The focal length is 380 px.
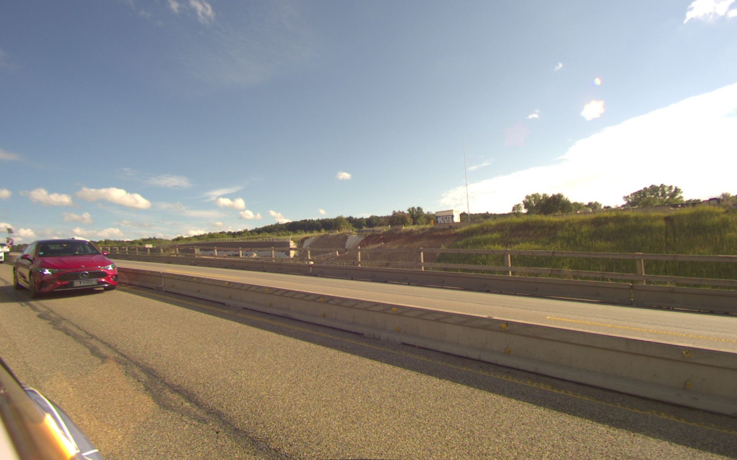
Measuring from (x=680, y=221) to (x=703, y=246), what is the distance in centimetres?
481

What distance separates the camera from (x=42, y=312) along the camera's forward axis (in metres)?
7.77

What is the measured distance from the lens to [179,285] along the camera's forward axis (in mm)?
9750

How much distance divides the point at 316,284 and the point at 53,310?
684 cm

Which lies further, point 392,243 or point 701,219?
point 392,243

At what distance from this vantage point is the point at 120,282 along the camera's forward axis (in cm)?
1247

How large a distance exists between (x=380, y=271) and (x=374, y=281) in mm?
460

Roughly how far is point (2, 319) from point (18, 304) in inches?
80.4

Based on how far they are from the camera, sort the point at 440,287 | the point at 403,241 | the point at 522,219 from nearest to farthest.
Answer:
the point at 440,287
the point at 522,219
the point at 403,241

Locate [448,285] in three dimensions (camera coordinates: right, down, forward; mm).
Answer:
(2807, 1791, 12476)

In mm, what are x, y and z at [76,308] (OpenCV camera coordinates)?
(-6073, 1646, 8129)

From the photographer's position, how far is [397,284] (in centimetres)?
1379

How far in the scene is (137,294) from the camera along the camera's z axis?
391 inches

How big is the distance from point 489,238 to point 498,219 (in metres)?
4.94

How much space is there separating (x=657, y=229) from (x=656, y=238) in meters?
1.80

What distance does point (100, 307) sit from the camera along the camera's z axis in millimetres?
8180

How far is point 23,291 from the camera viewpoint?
404 inches

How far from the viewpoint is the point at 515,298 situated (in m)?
10.0

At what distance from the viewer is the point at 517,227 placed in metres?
50.7

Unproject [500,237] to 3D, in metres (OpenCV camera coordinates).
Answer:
(17.80, 1.10, 49.46)

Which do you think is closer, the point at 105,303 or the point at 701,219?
the point at 105,303

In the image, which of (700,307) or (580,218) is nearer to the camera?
(700,307)

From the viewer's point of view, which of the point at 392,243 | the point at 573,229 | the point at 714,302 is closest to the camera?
the point at 714,302
